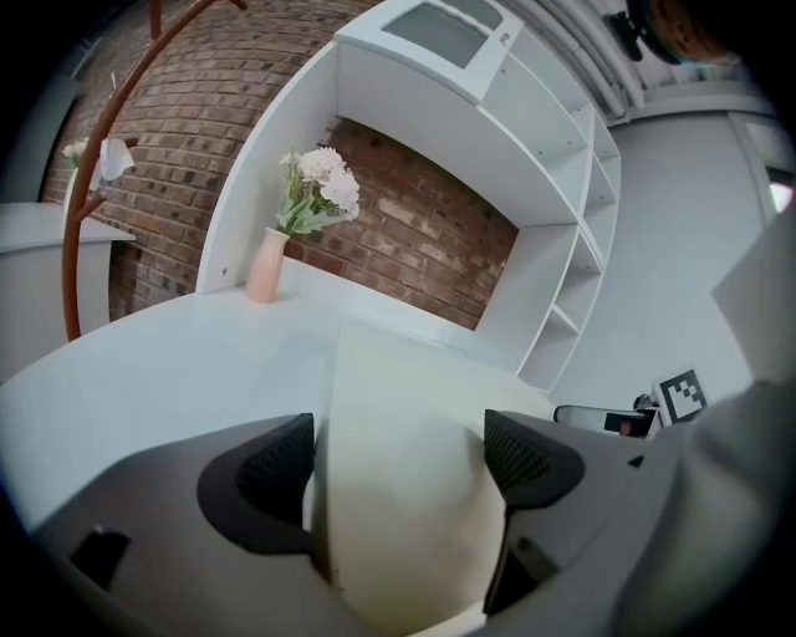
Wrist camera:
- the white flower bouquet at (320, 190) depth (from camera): 25.1 centimetres
